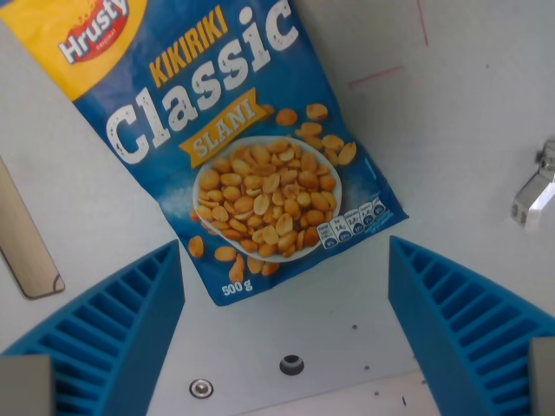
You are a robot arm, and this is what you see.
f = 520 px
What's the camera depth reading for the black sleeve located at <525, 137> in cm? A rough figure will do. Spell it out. not in frame
